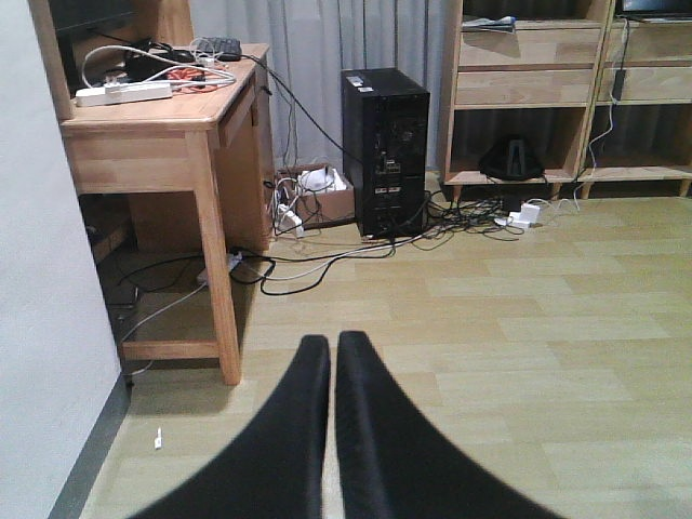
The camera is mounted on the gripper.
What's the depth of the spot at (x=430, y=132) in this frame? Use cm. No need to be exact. 263 centimeters
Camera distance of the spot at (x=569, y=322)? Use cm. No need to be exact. 166 centimeters
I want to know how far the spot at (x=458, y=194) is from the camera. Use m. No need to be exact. 2.50 meters
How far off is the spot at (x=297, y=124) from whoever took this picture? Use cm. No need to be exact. 264 centimeters
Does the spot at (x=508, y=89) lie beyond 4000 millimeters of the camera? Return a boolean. false
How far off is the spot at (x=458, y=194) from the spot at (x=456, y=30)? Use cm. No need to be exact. 73 centimeters
